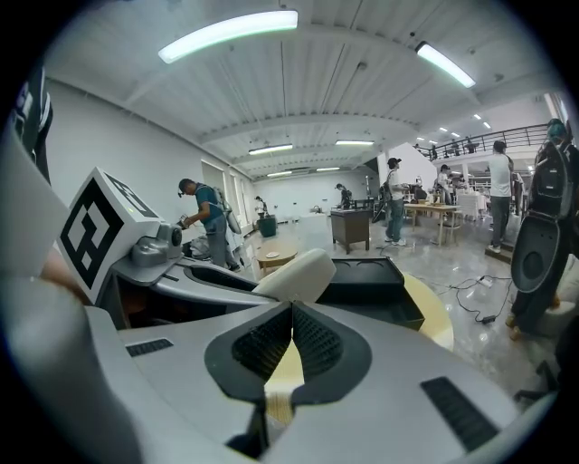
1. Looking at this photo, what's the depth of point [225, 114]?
It's roughly 6.6 ft from the lens.
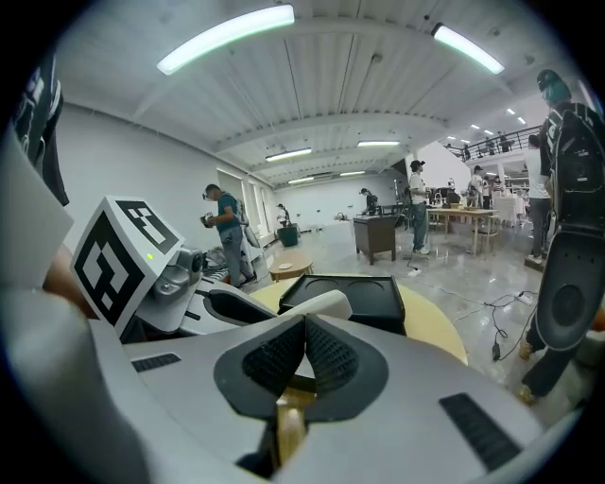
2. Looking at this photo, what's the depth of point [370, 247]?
It's roughly 7.4 ft from the lens.
